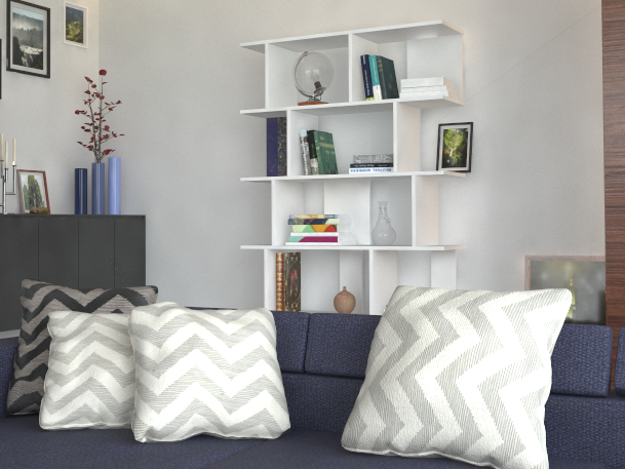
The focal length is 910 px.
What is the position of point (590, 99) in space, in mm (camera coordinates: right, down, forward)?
(1310, -638, 4199)

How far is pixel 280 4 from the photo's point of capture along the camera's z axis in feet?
16.5

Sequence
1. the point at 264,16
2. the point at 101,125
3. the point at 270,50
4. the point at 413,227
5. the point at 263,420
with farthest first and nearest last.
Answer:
the point at 101,125
the point at 264,16
the point at 270,50
the point at 413,227
the point at 263,420

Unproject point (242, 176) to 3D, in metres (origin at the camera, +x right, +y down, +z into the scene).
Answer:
(-0.40, -0.33, 5.18)

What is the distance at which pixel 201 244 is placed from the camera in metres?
5.32

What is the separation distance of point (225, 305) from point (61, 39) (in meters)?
1.87

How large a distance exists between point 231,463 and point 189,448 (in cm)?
17

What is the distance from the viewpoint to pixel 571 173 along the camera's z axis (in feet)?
13.9

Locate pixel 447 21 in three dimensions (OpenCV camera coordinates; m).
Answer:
(0.69, -1.09, 4.55)

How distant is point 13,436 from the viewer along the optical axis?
2320mm

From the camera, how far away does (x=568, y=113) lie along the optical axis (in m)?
4.25

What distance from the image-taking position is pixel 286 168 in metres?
4.76

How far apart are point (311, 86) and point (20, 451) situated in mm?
2839

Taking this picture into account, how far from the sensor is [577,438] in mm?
2118

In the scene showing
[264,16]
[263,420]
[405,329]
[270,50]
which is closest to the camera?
[405,329]

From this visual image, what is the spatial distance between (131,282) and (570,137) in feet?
8.72

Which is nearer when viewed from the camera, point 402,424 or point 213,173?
point 402,424

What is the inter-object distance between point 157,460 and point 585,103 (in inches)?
113

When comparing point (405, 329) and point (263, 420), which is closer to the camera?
point (405, 329)

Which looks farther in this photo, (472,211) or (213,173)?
(213,173)

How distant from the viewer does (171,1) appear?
5.41m

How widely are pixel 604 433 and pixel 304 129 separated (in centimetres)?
290

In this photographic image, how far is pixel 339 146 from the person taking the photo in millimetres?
4866
